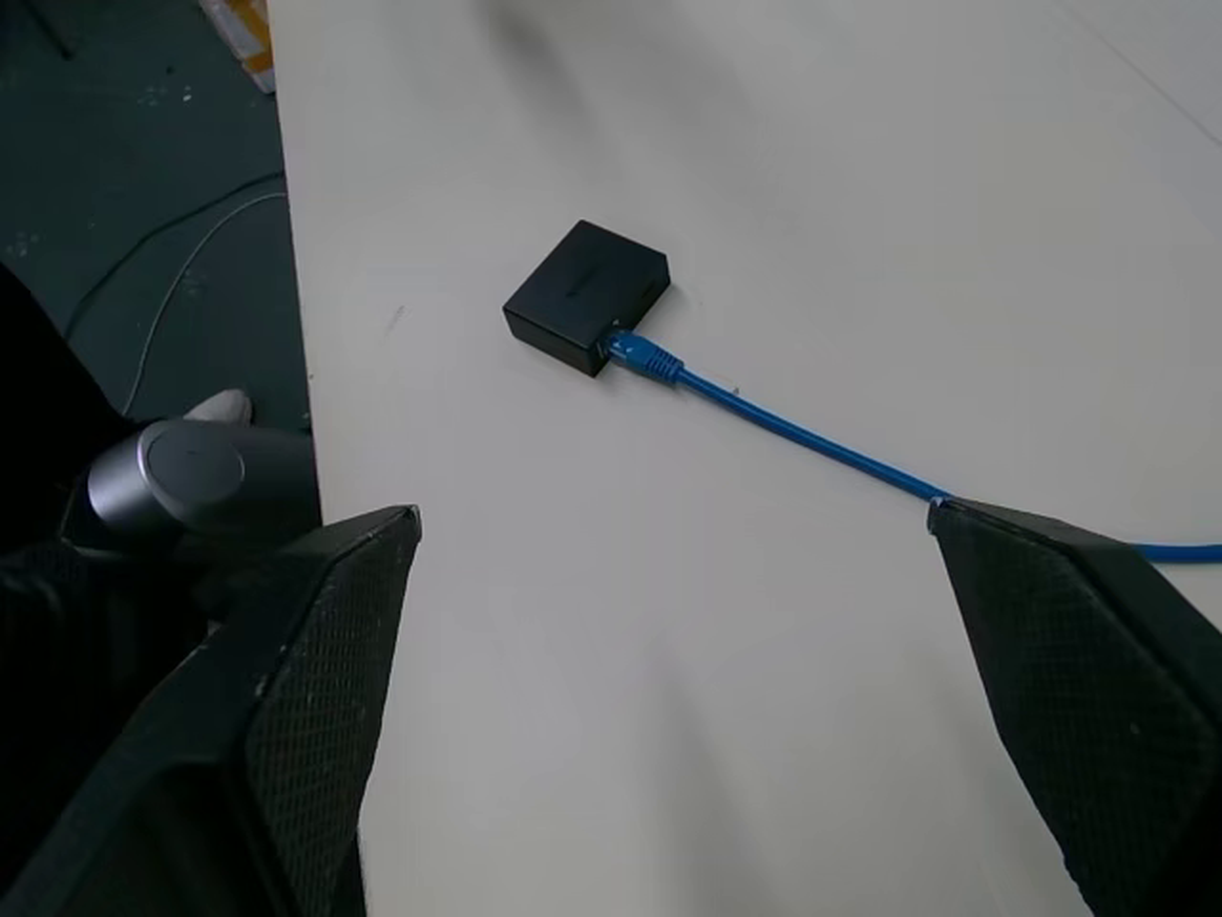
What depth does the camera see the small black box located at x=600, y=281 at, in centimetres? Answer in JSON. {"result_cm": 29}
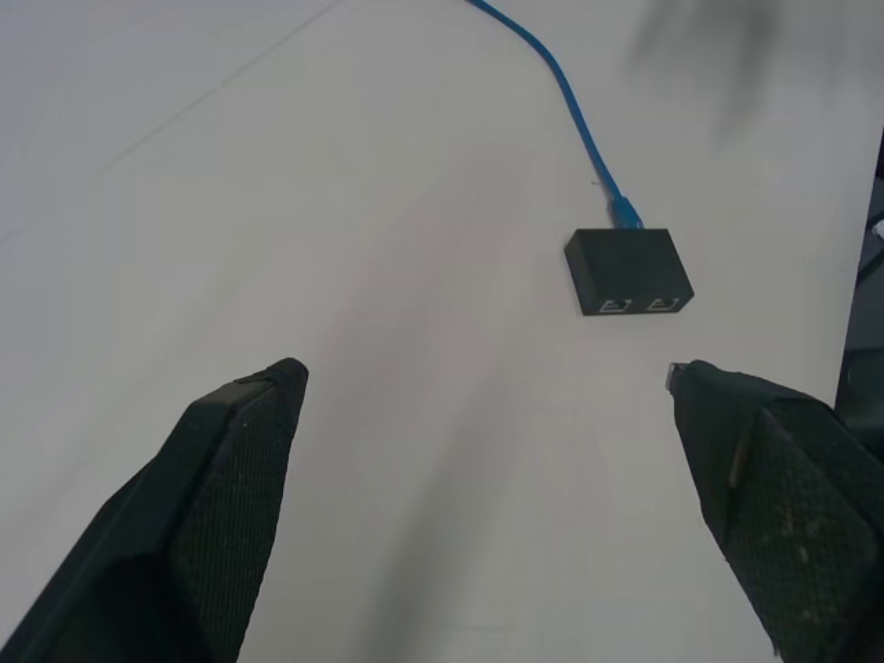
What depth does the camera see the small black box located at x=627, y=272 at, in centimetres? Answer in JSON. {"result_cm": 26}
